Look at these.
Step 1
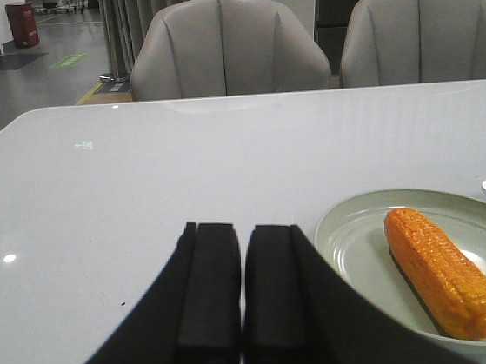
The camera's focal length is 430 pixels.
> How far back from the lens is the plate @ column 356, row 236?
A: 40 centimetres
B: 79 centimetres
A
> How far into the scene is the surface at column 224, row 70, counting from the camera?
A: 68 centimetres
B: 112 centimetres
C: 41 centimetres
B
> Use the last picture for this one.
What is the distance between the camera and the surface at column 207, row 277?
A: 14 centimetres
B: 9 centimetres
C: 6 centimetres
B
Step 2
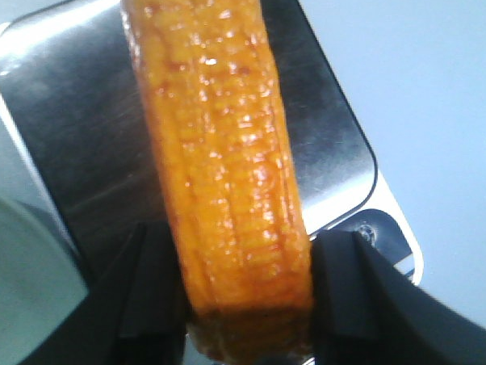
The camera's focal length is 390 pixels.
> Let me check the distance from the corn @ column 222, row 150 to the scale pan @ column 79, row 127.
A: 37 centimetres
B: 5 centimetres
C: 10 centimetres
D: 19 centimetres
C
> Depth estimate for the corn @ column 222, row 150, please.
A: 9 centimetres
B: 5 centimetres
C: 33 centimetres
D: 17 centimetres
A
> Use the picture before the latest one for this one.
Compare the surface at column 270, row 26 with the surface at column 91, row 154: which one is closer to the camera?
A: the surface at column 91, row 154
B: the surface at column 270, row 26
A
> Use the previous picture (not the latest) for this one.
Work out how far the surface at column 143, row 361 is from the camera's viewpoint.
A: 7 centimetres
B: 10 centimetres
A
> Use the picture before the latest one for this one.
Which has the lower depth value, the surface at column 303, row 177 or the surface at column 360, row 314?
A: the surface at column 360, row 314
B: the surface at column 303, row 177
A
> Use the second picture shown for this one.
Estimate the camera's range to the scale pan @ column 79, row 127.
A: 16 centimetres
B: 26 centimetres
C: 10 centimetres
A
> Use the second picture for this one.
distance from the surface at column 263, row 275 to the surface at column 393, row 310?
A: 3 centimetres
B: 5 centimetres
A
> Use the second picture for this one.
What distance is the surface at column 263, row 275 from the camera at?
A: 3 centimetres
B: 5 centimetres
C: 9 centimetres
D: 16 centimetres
C
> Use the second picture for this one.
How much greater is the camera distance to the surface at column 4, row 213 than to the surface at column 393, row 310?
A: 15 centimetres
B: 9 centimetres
B
